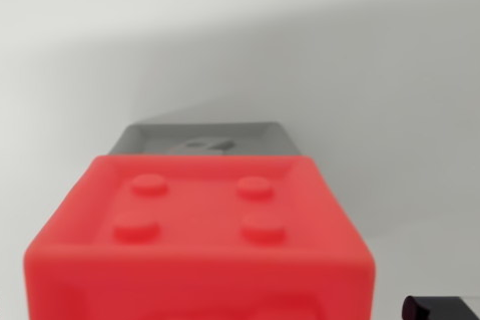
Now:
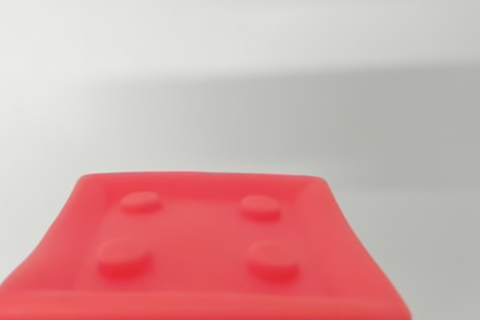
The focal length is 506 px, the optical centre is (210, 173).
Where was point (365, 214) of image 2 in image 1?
out of view
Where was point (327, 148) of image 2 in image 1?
out of view
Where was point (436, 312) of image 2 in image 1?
out of view
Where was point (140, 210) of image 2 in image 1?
moved
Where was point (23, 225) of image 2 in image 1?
out of view
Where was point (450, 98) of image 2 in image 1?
out of view
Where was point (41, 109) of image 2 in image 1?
out of view
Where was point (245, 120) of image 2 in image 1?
out of view
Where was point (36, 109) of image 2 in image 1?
out of view
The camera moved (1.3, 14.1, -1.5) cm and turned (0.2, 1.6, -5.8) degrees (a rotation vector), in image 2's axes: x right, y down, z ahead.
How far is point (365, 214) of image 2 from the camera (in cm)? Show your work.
Same point in image 1: out of view, so can't triangulate
Estimated depth ≈ 24.8 cm
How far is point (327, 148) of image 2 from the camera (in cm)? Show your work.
Same point in image 1: out of view, so can't triangulate
Estimated depth ≈ 23.8 cm
